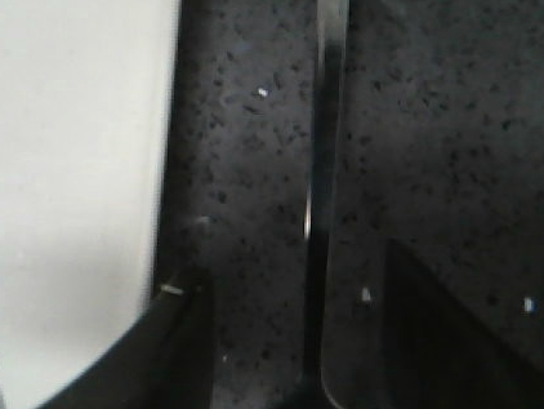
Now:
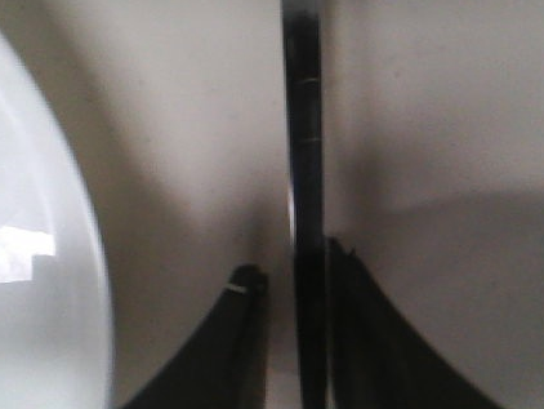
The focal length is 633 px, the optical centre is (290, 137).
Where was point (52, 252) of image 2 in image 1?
out of view
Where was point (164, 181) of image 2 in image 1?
out of view
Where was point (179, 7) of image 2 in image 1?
out of view
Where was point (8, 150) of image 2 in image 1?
out of view
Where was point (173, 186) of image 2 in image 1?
out of view
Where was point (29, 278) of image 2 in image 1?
out of view
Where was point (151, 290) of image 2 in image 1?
out of view
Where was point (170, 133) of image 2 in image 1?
out of view
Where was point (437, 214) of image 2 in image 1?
out of view
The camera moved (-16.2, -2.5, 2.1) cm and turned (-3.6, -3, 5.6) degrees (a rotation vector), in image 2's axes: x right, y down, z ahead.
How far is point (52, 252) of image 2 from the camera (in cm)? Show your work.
Same point in image 1: out of view, so can't triangulate
Depth ≈ 11.7 cm
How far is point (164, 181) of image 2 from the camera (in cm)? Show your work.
Same point in image 1: out of view, so can't triangulate
Depth ≈ 12.6 cm
